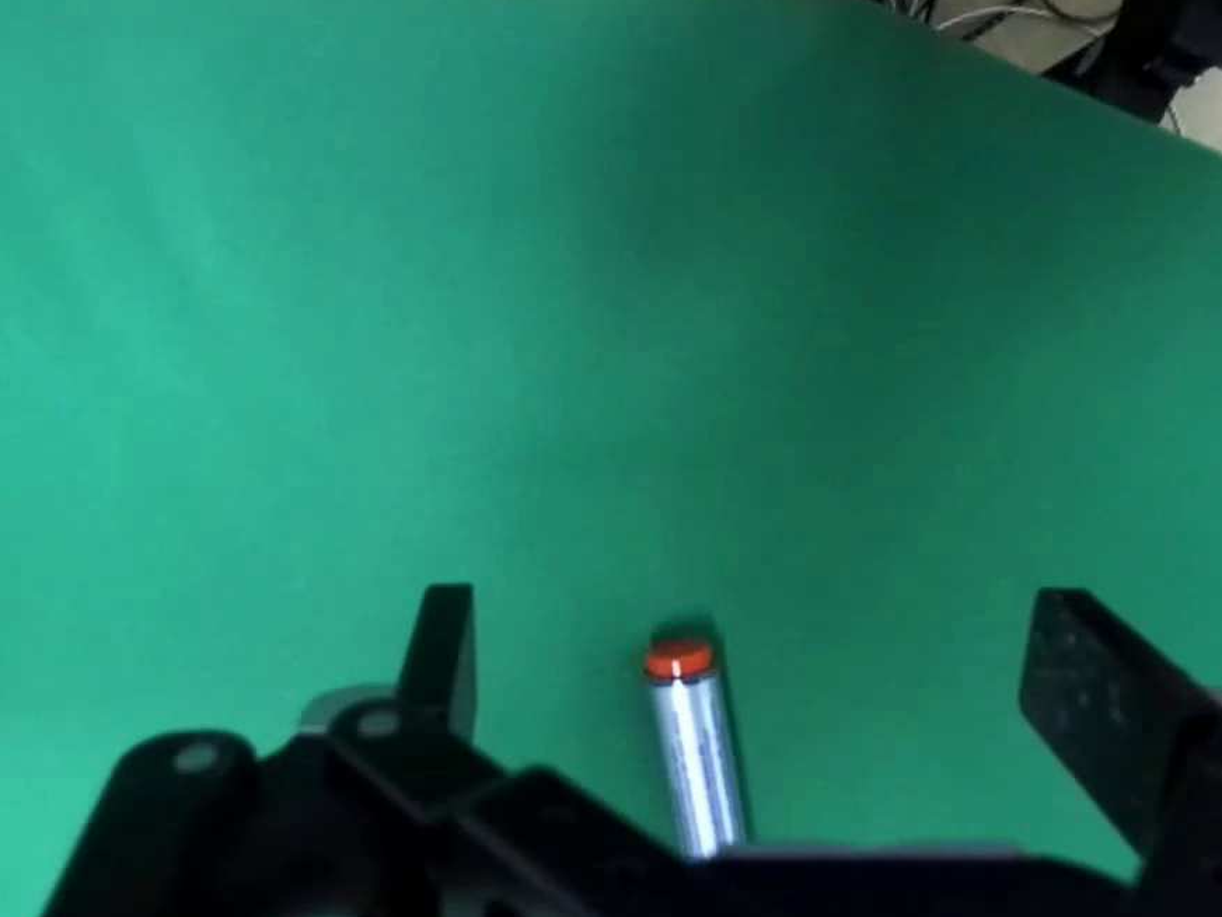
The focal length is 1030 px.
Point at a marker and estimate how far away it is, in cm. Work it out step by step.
Position in the image: (699, 766)
Edges: (661, 744), (733, 732)
Apparent size = sqrt((733 - 661)**2 + (744 - 732)**2) = 73 px
Actual size ~ 1.9 cm
Distance = focal length * actual size / apparent size = 1030 * 1.9 / 73 = 26.8 cm
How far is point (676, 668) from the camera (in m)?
0.262
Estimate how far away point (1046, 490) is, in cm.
26.9
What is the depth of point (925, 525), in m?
0.270
